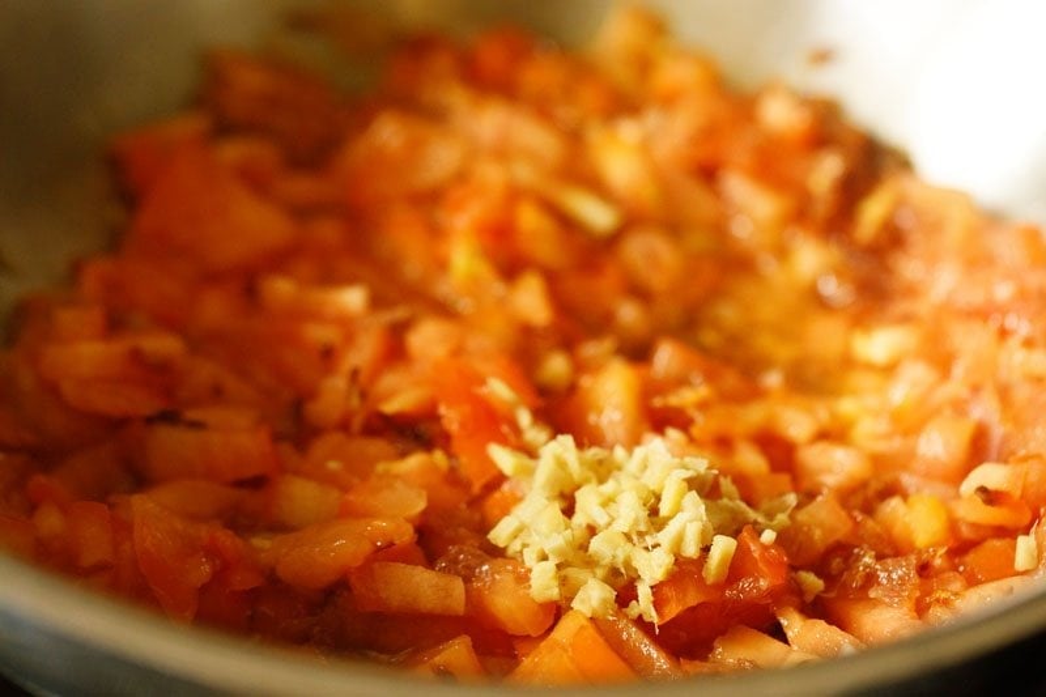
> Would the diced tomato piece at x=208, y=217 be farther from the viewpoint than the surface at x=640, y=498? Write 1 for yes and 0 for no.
1
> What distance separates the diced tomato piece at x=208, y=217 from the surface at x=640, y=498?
9.4 cm.
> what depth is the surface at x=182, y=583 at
20.8 cm.
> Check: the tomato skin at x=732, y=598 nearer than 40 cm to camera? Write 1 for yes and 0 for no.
1
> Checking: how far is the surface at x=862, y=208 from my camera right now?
28.4 cm.
